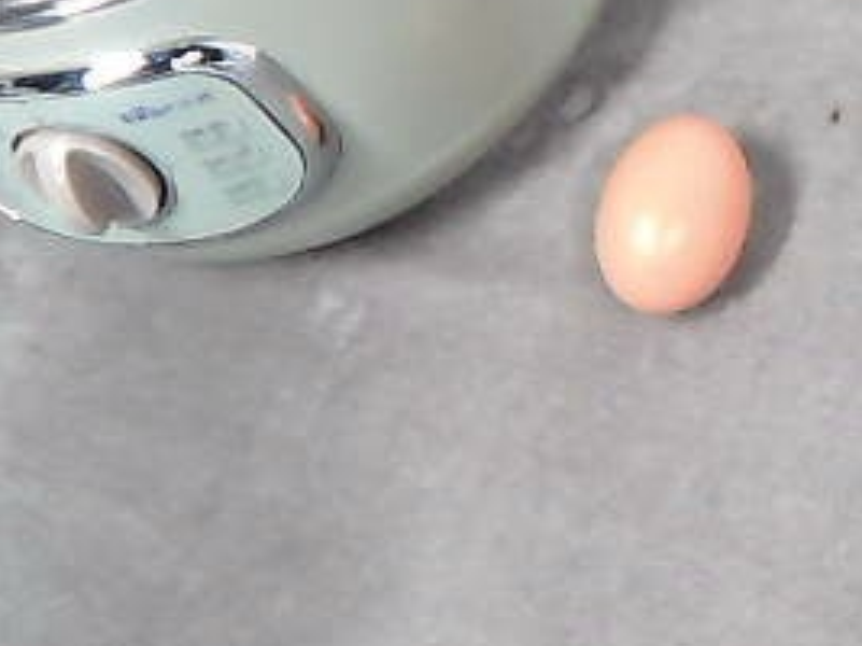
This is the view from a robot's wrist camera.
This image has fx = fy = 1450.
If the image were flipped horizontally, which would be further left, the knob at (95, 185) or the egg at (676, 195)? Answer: the egg
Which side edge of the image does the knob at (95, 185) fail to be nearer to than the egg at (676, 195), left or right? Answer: right
